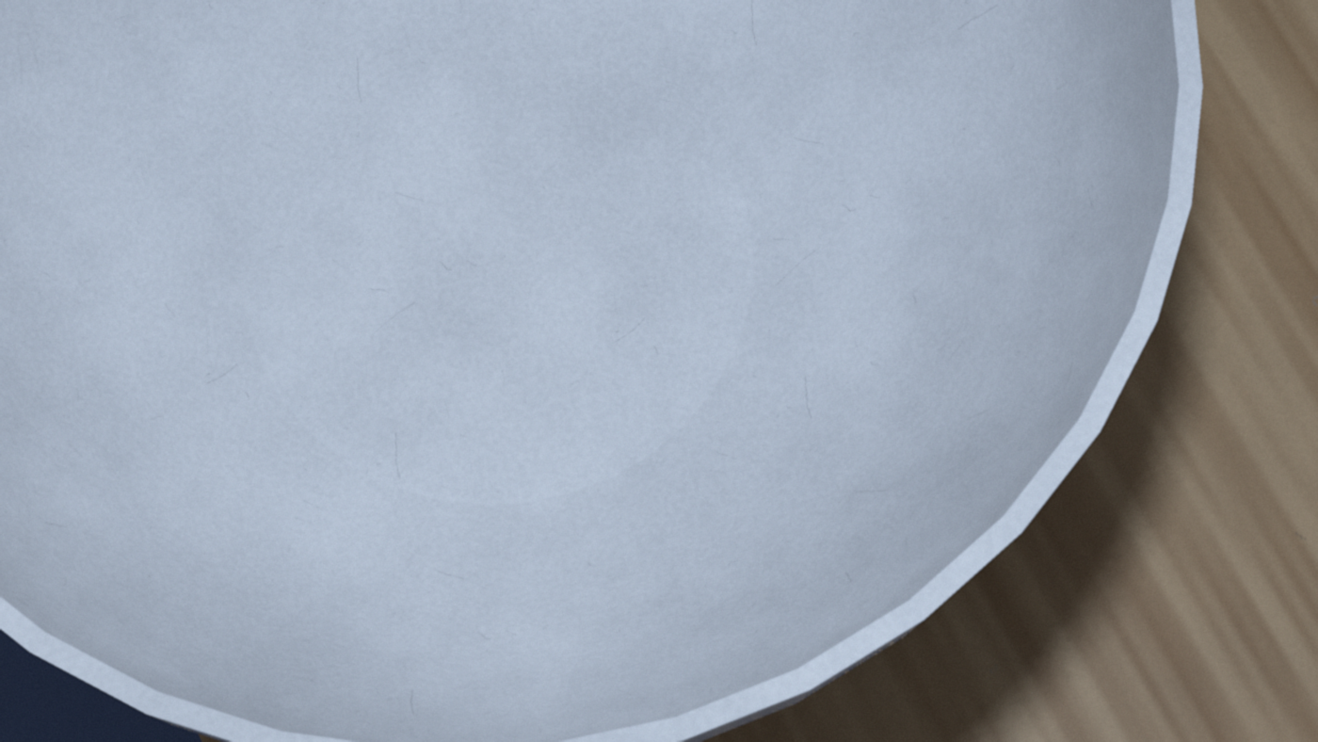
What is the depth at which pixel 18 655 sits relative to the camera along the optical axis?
1.17 meters

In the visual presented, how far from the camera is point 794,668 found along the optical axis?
43.5 cm

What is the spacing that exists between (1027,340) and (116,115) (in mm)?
140

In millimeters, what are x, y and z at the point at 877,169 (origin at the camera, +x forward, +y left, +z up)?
(502, -32, 30)

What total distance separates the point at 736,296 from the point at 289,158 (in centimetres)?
7.0

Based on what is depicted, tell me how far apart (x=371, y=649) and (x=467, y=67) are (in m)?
0.10

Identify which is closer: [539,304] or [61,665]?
[61,665]

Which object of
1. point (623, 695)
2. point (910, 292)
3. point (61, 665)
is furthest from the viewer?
point (910, 292)

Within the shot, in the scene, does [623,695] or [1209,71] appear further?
[1209,71]

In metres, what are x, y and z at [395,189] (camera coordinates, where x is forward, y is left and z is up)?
(0.511, 0.039, 0.027)

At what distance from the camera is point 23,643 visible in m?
0.41

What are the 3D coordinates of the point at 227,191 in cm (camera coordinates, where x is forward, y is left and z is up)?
(51.0, 6.4, 2.7)

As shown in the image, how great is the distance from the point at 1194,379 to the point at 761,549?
0.07m

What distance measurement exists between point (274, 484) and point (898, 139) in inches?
4.08

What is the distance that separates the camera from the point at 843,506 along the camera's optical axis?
1.564ft

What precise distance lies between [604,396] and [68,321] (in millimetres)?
78

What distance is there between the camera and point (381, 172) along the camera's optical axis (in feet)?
1.68

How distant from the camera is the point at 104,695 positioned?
3.835 feet

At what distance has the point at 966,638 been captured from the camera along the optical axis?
49.2 cm

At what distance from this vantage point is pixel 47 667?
46.15 inches

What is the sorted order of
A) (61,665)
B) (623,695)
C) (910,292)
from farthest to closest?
(910,292) → (623,695) → (61,665)

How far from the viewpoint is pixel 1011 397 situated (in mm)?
462
